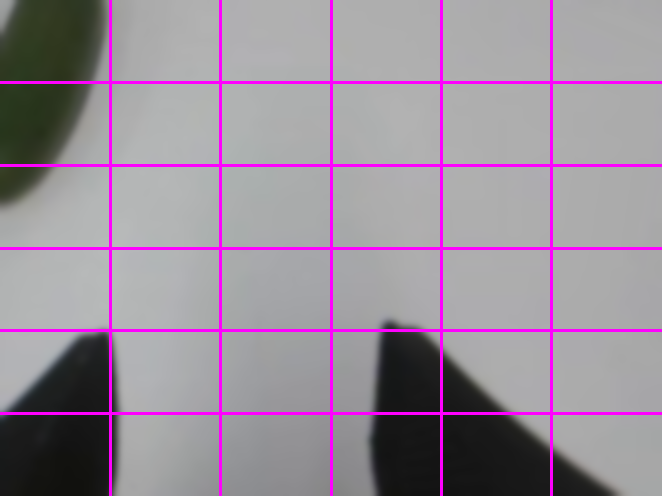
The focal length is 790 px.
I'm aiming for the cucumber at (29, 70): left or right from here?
left
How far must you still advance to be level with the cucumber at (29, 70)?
0.304 meters
